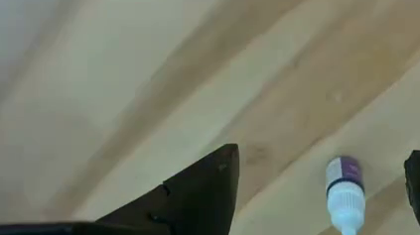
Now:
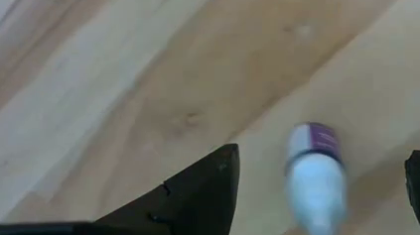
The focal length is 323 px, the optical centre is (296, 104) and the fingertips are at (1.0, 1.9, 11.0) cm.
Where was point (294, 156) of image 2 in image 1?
[331, 183]
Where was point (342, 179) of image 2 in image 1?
[362, 200]
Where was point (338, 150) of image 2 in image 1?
[360, 178]
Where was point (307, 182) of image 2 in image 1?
[339, 202]
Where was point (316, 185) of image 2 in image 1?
[345, 204]
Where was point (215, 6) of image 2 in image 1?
[279, 81]
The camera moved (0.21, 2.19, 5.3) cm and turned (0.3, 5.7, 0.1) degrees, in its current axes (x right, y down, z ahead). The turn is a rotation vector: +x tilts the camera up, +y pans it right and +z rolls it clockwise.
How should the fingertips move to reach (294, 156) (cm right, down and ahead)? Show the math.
In image 1: (331, 183)
Lens distortion: small
Corrected for the turn = (331, 183) rotated by (-0.3, -5.7, -0.1) degrees = (299, 184)
Disparity in y = 184 - 156 = 28 px
Pixels from centre = 184 - 104 = 80 px
Depth = (focal length * move down - pixels from centre * move ahead) / disparity = (323 * 2.19 - 80 * 5.3) / 28 = (707.37 - 424) / 28 = 283.37 / 28 = 10.1 cm
Right of the camera = (x - centre x) * depth / focal length = (294 - 296) * 10.1 / 323 = -0.1 cm
Down from the camera = (y - centre y) * depth / focal length = (156 - 104) * 10.1 / 323 = 1.6 cm
From the fingertips = (right, down, depth) - fingertips = (-0.1, 1.6, 10.1) - (1.0, 1.9, 11.0) = (-1.1, -0.3, -0.9) cm
Is that point where the fingertips would close? yes
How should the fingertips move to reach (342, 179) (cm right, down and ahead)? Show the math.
In image 1: (362, 200)
Lens distortion: small
Corrected for the turn = (362, 200) rotated by (-0.3, -5.7, -0.1) degrees = (329, 200)
Disparity in y = 200 - 179 = 21 px
Pixels from centre = 200 - 104 = 96 px
Depth = (focal length * move down - pixels from centre * move ahead) / disparity = (323 * 2.19 - 96 * 5.3) / 21 = (707.37 - 508.8) / 21 = 198.57 / 21 = 9.5 cm
Right of the camera = (x - centre x) * depth / focal length = (342 - 296) * 9.5 / 323 = 1.4 cm
Down from the camera = (y - centre y) * depth / focal length = (179 - 104) * 9.5 / 323 = 2.2 cm
From the fingertips = (right, down, depth) - fingertips = (1.4, 2.2, 9.5) - (1.0, 1.9, 11.0) = (0.4, 0.3, -1.5) cm
Is that point where the fingertips would close? yes
